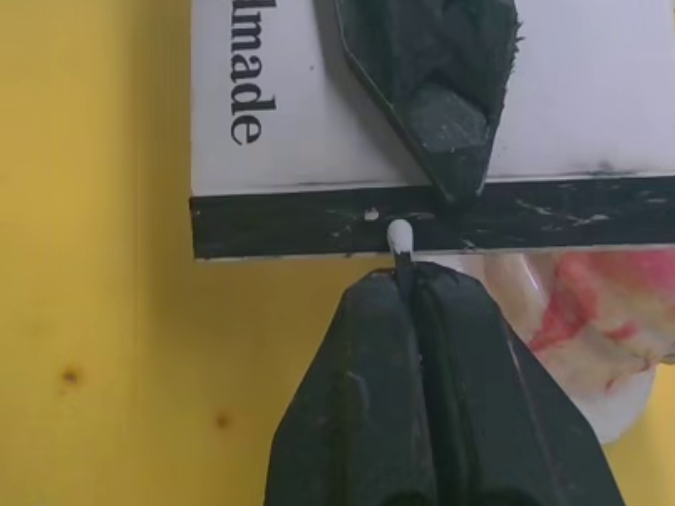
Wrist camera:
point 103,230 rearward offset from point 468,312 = 8.3 cm
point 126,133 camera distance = 17.6 cm
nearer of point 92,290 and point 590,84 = point 590,84
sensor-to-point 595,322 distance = 18.5 cm
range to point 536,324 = 19.3 cm
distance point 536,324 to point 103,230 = 12.3 cm
